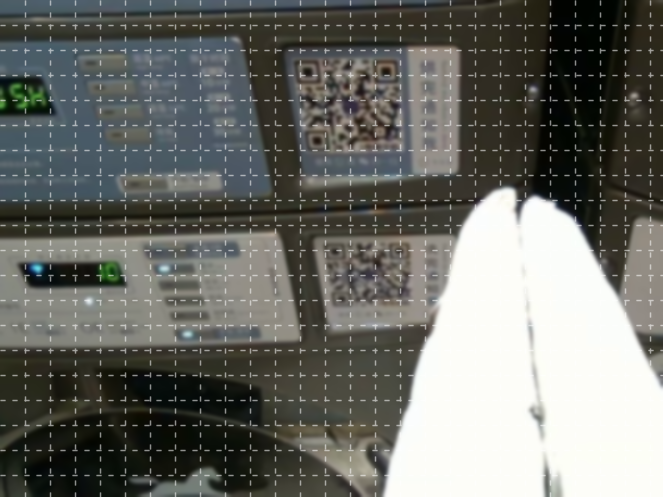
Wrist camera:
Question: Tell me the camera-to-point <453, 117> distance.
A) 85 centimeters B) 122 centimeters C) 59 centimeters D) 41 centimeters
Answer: D

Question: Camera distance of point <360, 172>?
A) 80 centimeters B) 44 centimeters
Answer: B

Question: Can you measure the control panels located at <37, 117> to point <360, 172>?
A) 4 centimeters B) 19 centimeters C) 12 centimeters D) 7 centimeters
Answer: B

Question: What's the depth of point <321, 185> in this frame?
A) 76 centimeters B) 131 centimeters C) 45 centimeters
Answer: C

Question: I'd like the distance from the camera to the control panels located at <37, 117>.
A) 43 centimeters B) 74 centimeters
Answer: A

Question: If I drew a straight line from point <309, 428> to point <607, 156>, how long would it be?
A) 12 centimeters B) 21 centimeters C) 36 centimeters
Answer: C

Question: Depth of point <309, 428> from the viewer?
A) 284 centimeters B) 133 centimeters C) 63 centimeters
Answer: C

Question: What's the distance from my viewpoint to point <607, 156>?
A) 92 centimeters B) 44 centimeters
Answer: B

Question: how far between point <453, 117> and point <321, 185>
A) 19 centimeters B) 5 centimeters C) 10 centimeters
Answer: C

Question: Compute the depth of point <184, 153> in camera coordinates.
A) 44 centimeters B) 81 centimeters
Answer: A

